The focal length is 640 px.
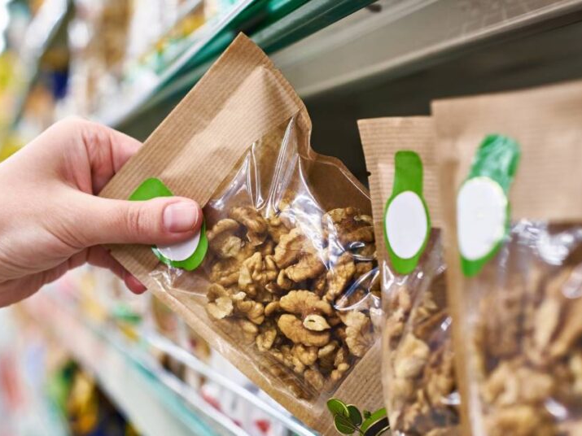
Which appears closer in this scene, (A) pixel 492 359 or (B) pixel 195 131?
(A) pixel 492 359

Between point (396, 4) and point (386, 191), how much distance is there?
252mm

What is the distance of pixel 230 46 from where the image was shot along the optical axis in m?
0.62

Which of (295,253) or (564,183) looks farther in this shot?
(295,253)

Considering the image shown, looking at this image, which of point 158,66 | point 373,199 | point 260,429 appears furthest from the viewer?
point 158,66

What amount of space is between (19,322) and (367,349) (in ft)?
11.7

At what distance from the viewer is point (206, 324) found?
24.5 inches

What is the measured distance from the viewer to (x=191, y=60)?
90cm

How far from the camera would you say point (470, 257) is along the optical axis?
39cm

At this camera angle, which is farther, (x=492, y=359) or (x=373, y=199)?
(x=373, y=199)

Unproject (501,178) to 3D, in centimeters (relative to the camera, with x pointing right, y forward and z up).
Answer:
(12, 37, 2)

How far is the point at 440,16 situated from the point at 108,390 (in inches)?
49.5

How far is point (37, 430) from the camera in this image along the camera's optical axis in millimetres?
2725

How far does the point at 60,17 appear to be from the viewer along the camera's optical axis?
2413 mm

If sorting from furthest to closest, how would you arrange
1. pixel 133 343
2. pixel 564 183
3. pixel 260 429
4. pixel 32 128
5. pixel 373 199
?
pixel 32 128 > pixel 133 343 > pixel 260 429 > pixel 373 199 > pixel 564 183

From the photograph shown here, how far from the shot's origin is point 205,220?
65cm

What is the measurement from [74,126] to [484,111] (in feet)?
1.85

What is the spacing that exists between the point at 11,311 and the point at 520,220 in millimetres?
4115

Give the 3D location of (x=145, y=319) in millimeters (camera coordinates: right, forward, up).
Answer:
(-324, 1417, -226)

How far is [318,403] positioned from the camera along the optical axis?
59cm

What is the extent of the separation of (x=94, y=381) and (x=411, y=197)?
186 cm

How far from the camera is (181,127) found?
2.14 feet

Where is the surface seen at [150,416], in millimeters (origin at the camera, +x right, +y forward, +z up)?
(-268, 1217, -381)
